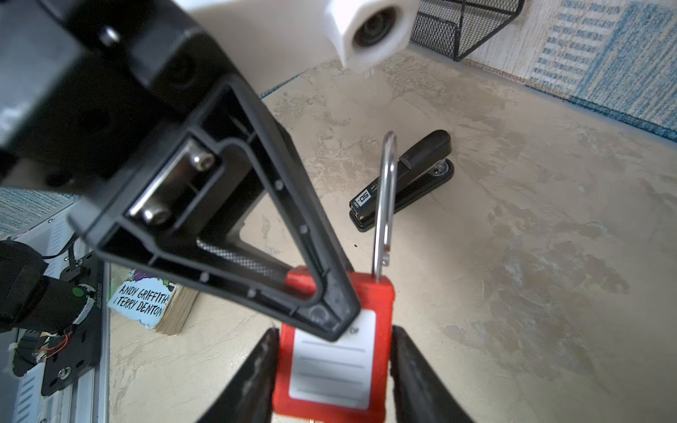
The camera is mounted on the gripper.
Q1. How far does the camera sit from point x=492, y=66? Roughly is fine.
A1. 44 cm.

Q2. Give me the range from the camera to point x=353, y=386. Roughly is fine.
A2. 8 cm.

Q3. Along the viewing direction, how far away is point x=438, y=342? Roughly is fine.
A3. 24 cm.

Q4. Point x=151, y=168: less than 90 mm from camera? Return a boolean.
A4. True

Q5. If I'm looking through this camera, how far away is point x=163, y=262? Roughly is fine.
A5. 7 cm.

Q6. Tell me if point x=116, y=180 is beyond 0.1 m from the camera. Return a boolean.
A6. False

